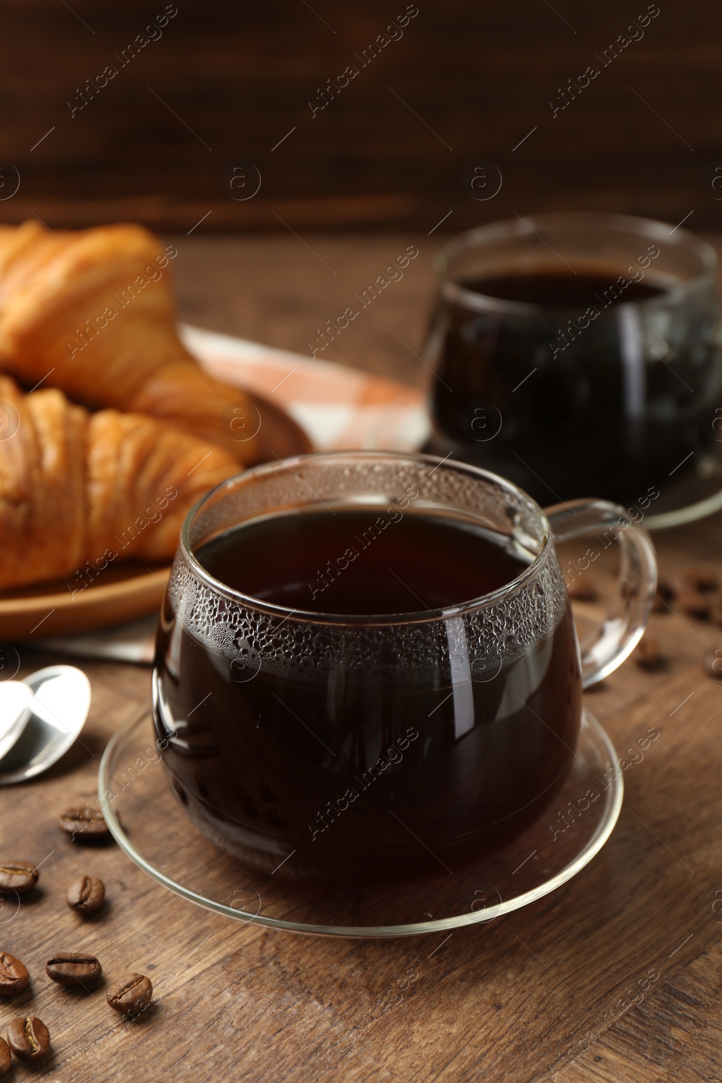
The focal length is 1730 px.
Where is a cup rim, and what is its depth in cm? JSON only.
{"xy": [373, 616], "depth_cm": 37.3}
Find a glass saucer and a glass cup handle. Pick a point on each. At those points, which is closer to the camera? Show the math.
Glass saucer: at (354, 905), depth ≈ 40.5 cm
Glass cup handle: at (629, 580), depth ≈ 46.0 cm
Compare the depths: 40.5 < 46.0
Closer to the camera: glass saucer
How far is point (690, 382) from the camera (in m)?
0.580
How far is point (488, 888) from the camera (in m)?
0.407
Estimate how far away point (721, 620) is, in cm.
53.3
